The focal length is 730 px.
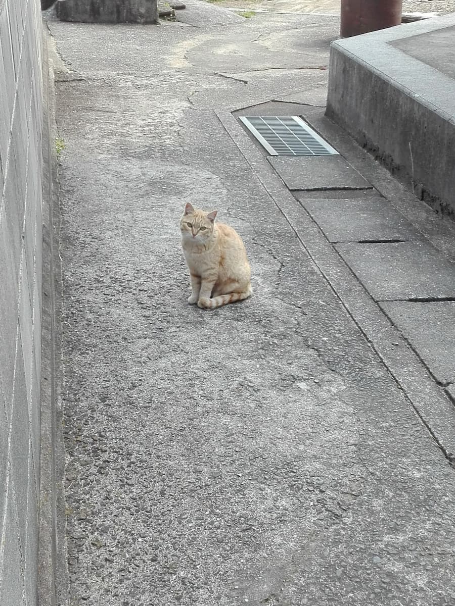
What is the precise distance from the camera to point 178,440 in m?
3.46

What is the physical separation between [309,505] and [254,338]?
1.43 meters

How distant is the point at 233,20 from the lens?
14789 millimetres

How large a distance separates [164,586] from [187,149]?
5.55 meters

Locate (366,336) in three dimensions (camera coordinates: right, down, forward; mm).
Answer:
(831, 198, 4383)

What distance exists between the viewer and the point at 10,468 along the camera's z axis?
78.2 inches

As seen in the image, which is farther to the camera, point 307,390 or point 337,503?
point 307,390

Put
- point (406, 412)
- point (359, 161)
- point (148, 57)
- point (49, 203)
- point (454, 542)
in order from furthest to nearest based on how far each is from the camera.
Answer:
point (148, 57) > point (359, 161) > point (49, 203) > point (406, 412) > point (454, 542)

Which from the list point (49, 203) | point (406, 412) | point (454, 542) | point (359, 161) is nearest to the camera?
point (454, 542)

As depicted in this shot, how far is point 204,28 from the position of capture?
1395cm

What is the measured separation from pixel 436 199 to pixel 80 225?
2.93 meters

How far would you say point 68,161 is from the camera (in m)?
7.09

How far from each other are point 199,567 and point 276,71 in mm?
9192

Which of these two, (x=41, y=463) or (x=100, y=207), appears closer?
(x=41, y=463)

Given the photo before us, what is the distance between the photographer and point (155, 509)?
10.0 feet

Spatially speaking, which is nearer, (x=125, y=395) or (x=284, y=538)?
(x=284, y=538)

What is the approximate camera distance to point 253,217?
19.8 feet

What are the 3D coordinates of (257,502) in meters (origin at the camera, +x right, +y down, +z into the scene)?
(0.13, 0.85, 3.12)

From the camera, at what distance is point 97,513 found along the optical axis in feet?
9.91

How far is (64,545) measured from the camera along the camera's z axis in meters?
2.86

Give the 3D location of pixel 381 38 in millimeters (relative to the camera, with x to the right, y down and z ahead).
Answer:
(1865, -3202, 8844)

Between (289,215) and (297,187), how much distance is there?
697mm

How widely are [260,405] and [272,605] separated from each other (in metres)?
1.23
